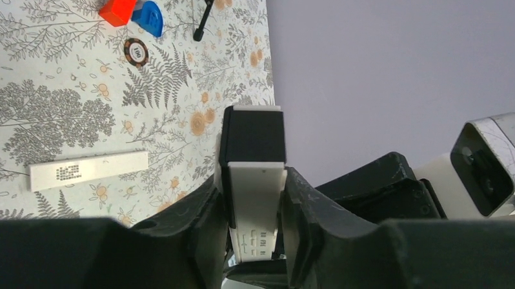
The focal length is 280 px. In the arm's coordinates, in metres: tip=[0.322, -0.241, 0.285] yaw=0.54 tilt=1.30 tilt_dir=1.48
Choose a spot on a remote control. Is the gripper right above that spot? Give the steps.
Remote control: pixel (254, 192)
Going straight down, the gripper lands at: (8, 158)
Offset right in the image ≈ -0.039 m (measured parallel to the ground, though from here the point appears right of the landing spot)
Offset up in the image ≈ -0.003 m
Image right, in the arm's axes = (cos(yaw), sin(yaw)) = (cos(0.54), sin(0.54)) = (0.858, 0.514)
Image up, in the arm's axes = (-sin(yaw), cos(yaw)) = (-0.514, 0.858)
Move = offset right × image right + offset up × image up = -0.039 × (0.858, 0.514) + (-0.003) × (-0.514, 0.858) = (-0.032, -0.023) m
Goal = tip + move = (0.322, -0.241) + (-0.032, -0.023) = (0.290, -0.264) m
Length of the move = √((-0.032)² + (-0.023)²) = 0.039 m
Lined up (within 0.02 m)? 0.039 ≥ 0.02, so no
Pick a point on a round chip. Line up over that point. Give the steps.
Round chip: pixel (135, 51)
Going straight down, the gripper lands at: (8, 158)
Offset right in the image ≈ 0.139 m
Offset up in the image ≈ 0.144 m
Image right, in the arm's axes = (cos(yaw), sin(yaw)) = (cos(0.54), sin(0.54)) = (0.858, 0.514)
Image up, in the arm's axes = (-sin(yaw), cos(yaw)) = (-0.514, 0.858)
Move = offset right × image right + offset up × image up = 0.139 × (0.858, 0.514) + 0.144 × (-0.514, 0.858) = (0.045, 0.195) m
Goal = tip + move = (0.322, -0.241) + (0.045, 0.195) = (0.367, -0.046) m
Length of the move = √(0.045² + 0.195²) = 0.200 m
Already lined up (within 0.02 m)? 0.200 ≥ 0.02, so no
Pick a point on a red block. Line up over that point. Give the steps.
Red block: pixel (120, 2)
Going straight down, the gripper lands at: (8, 158)
Offset right in the image ≈ 0.096 m
Offset up in the image ≈ 0.191 m
Image right, in the arm's axes = (cos(yaw), sin(yaw)) = (cos(0.54), sin(0.54)) = (0.858, 0.514)
Image up, in the arm's axes = (-sin(yaw), cos(yaw)) = (-0.514, 0.858)
Move = offset right × image right + offset up × image up = 0.096 × (0.858, 0.514) + 0.191 × (-0.514, 0.858) = (-0.016, 0.213) m
Goal = tip + move = (0.322, -0.241) + (-0.016, 0.213) = (0.306, -0.028) m
Length of the move = √((-0.016)² + 0.213²) = 0.214 m
Already lined up (within 0.02 m)? 0.214 ≥ 0.02, so no
